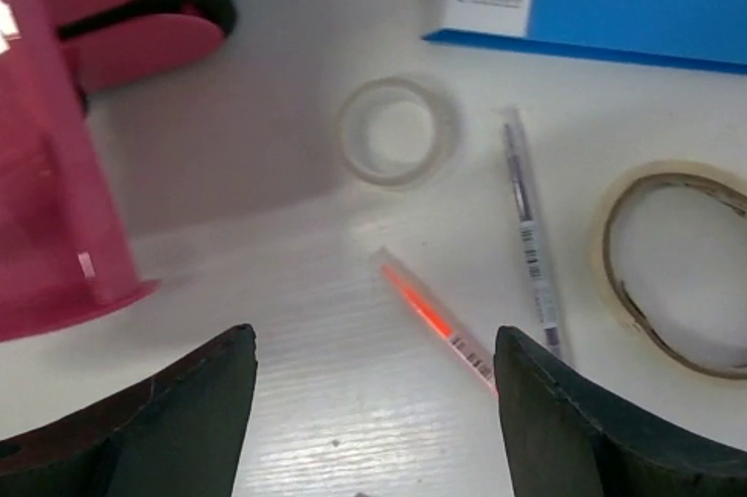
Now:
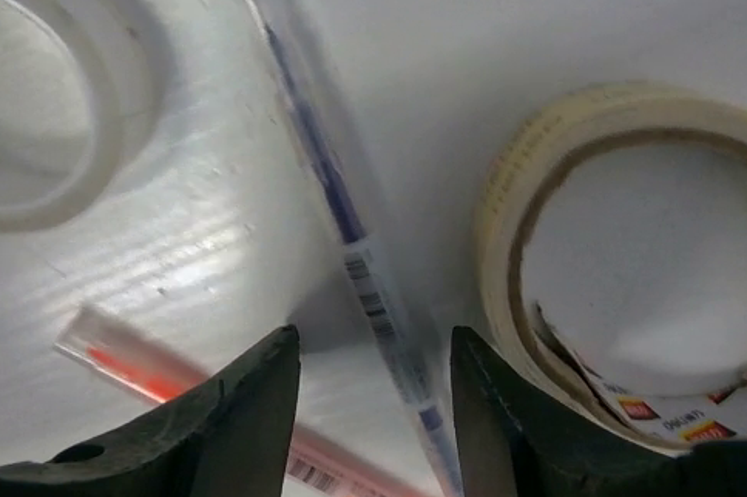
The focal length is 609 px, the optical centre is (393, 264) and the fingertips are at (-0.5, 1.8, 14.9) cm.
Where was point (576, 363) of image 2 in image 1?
[639, 308]
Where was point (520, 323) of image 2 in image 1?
[609, 270]
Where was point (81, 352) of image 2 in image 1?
[378, 266]
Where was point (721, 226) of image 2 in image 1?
[730, 249]
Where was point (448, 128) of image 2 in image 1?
[579, 175]
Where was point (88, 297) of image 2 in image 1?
[386, 241]
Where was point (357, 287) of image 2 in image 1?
[524, 245]
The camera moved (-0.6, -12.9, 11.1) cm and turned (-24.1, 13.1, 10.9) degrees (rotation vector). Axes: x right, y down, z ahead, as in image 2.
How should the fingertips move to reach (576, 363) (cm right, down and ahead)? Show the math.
Same point in image 1: (639, 308)
Lens distortion: small
With the camera's turn undone = (639, 308) rotated by (24.1, -13.1, -10.9) degrees = (478, 13)
Parallax in y = 13 − 363 = -350 px
Pixels from centre = 13 − 264 = -251 px
Depth = (focal length × move down − pixels from centre × move ahead) / parallax = (609 × (-12.9) − (-251) × 11.1) / (-350) = (-7856.1 − (-2786.1)) / (-350) = -5070 / (-350) = 14.5 cm
Right of the camera = (x − centre x) × depth / focal length = (576 − 393) × 14.5 / 609 = 4.4 cm
Down from the camera = (y − centre y) × depth / focal length = (363 − 264) × 14.5 / 609 = 2.4 cm
Offset = (right, down, depth) − fingertips = (4.4, 2.4, 14.5) − (-0.5, 1.8, 14.9) = (4.9, 0.6, -0.4) cm
Would closing now pinch that exact spot? maybe
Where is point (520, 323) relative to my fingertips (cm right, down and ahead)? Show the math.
Same point in image 1: (609, 270)
Lens distortion: small
With the camera's turn undone = (609, 270) rotated by (24.1, -13.1, -10.9) degrees = (446, -25)
Parallax in y = -25 − 323 = -348 px
Pixels from centre = -25 − 264 = -289 px
Depth = (focal length × move down − pixels from centre × move ahead) / parallax = (609 × (-12.9) − (-289) × 11.1) / (-348) = (-7856.1 − (-3207.9)) / (-348) = -4648.2 / (-348) = 13.4 cm
Right of the camera = (x − centre x) × depth / focal length = (520 − 393) × 13.4 / 609 = 2.8 cm
Down from the camera = (y − centre y) × depth / focal length = (323 − 264) × 13.4 / 609 = 1.3 cm
Offset = (right, down, depth) − fingertips = (2.8, 1.3, 13.4) − (-0.5, 1.8, 14.9) = (3.3, -0.5, -1.5) cm
Would closing now pinch that exact spot? maybe
